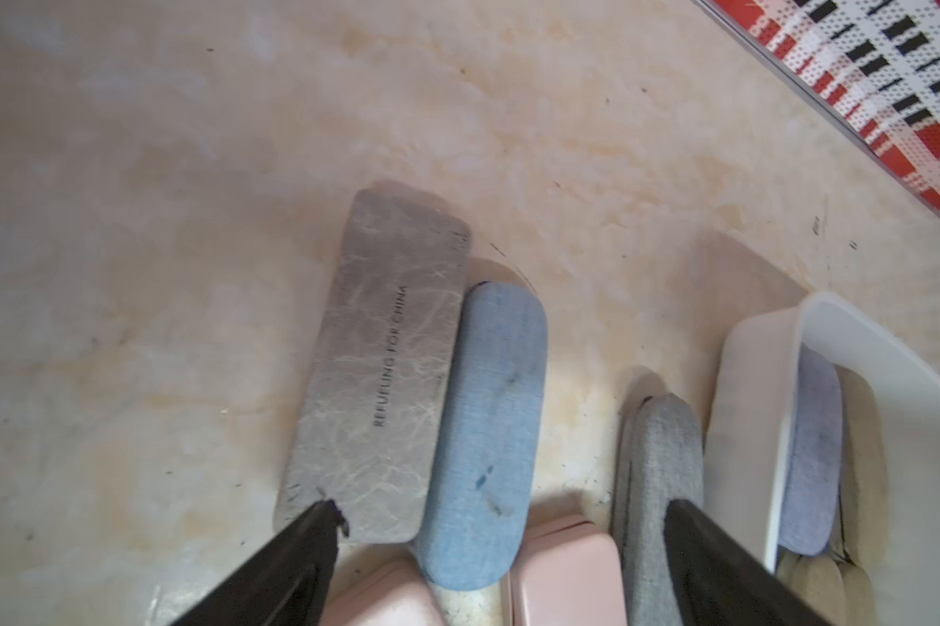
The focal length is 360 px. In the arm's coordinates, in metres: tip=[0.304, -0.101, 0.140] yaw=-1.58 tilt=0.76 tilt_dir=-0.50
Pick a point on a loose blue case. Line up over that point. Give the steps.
Loose blue case: pixel (485, 432)
Spot straight below the gripper: (421, 459)
Gap right in the picture ≈ 0.033 m
Gap up in the picture ≈ 0.011 m
Picture right, in the arm's axes = (cos(yaw), sin(yaw)) = (cos(-1.58), sin(-1.58)) = (-0.009, -1.000)
Picture up, in the arm's axes = (-sin(yaw), cos(yaw)) = (1.000, -0.009)
Move = gap right * picture right + gap up * picture up = 0.033 * (-0.009, -1.000) + 0.011 * (1.000, -0.009) = (0.011, -0.033) m
Target = tip + move = (0.304, -0.101) + (0.011, -0.033) = (0.315, -0.134) m
Distance to move = sqrt(0.011^2 + (-0.033)^2) = 0.035 m
Lined up before the move (within 0.02 m)? 0.035 >= 0.02, so no
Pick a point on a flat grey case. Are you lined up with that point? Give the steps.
Flat grey case: pixel (374, 360)
Spot straight below the gripper: (421, 459)
Gap right in the picture ≈ -0.024 m
Gap up in the picture ≈ 0.046 m
Picture right, in the arm's axes = (cos(yaw), sin(yaw)) = (cos(-1.58), sin(-1.58)) = (-0.009, -1.000)
Picture up, in the arm's axes = (-sin(yaw), cos(yaw)) = (1.000, -0.009)
Move = gap right * picture right + gap up * picture up = -0.024 * (-0.009, -1.000) + 0.046 * (1.000, -0.009) = (0.046, 0.024) m
Target = tip + move = (0.304, -0.101) + (0.046, 0.024) = (0.350, -0.077) m
Distance to move = sqrt(0.046^2 + 0.024^2) = 0.052 m
Lined up (within 0.02 m)? 0.052 >= 0.02, so no
